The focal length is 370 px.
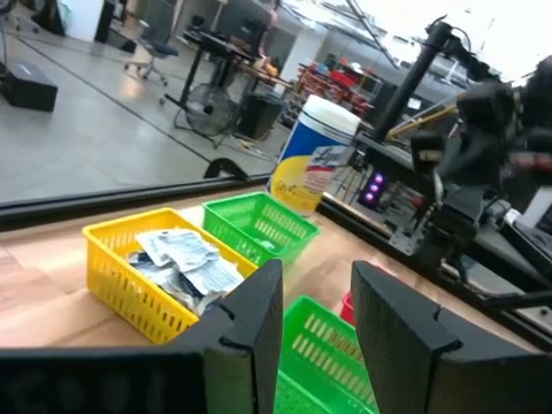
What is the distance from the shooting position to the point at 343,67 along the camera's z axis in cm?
408.2

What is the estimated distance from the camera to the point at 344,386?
1.172ft

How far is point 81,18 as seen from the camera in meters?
4.711

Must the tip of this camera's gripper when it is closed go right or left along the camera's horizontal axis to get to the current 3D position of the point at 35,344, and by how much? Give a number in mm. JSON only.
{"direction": "left", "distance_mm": 186}

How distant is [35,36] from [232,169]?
4894 mm

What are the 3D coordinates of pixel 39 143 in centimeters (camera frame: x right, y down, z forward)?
(-150.6, -40.7, 240.0)

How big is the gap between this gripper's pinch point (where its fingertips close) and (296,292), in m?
0.385

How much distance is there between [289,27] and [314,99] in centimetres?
393.6

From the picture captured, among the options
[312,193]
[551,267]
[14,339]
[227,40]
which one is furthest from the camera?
[227,40]

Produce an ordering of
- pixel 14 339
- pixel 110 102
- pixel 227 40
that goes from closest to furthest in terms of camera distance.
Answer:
pixel 14 339
pixel 110 102
pixel 227 40

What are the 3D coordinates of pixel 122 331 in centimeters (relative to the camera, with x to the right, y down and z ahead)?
(-12.7, 10.3, 30.9)

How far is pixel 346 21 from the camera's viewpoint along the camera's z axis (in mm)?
3954

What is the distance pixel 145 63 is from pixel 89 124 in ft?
8.008

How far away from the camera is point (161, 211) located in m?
0.390

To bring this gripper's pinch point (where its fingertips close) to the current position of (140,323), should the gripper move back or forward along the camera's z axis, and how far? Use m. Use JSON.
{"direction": "forward", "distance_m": 0.201}

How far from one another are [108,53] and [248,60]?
2.400 meters

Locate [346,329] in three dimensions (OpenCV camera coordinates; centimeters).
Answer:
(6.8, 11.7, 35.3)

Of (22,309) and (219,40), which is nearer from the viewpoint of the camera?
(22,309)

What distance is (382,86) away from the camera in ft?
13.102

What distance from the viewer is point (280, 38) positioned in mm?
4249

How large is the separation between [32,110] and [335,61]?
115.30 inches

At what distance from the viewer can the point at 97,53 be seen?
16.424 ft

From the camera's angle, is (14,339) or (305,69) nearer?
(14,339)

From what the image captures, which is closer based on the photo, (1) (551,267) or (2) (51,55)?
(1) (551,267)

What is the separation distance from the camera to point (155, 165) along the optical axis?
284.7 centimetres

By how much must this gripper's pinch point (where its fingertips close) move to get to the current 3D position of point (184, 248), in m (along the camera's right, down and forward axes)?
(-0.096, 0.018, 0.232)

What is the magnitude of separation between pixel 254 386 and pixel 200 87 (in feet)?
14.018
